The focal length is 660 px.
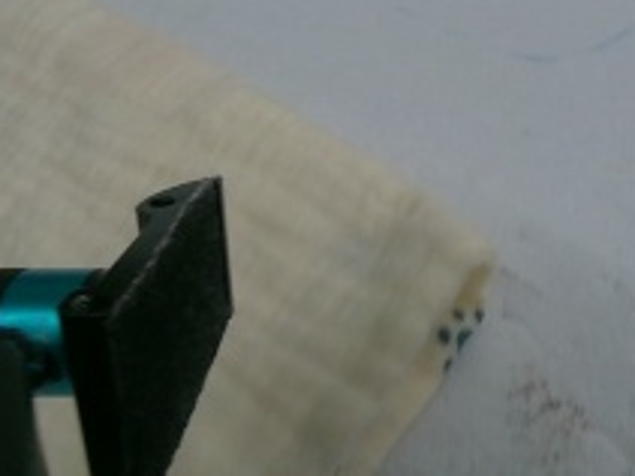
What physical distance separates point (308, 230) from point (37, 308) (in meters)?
0.086

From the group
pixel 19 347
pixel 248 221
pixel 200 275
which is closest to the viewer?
pixel 19 347

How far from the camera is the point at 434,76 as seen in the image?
0.186 meters

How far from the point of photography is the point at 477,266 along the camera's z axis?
147 millimetres

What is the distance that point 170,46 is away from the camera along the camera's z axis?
19.6 cm

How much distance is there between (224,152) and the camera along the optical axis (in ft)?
0.567

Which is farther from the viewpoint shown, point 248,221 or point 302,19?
point 302,19

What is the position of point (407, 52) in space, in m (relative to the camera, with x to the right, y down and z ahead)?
(0.027, -0.056, 0.192)

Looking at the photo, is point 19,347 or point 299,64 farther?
point 299,64

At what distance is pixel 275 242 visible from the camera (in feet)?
0.519

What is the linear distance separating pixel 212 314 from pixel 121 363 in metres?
0.027

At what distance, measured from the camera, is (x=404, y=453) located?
0.137 metres

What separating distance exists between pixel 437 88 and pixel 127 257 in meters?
0.125

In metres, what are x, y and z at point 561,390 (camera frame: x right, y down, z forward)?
(0.053, 0.033, 0.139)

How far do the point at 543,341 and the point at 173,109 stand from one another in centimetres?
11.6

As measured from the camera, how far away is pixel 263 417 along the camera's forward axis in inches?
5.58

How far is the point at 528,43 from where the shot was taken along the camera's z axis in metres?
0.188

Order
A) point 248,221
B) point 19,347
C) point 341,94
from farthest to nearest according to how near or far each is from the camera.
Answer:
point 341,94 → point 248,221 → point 19,347

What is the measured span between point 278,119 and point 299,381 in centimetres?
6.9

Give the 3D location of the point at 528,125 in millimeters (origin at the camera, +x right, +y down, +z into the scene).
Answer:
(58, -31, 174)

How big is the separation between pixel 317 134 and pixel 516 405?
0.264 ft

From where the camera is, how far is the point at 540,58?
0.608 feet

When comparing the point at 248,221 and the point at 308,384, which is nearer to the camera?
the point at 308,384
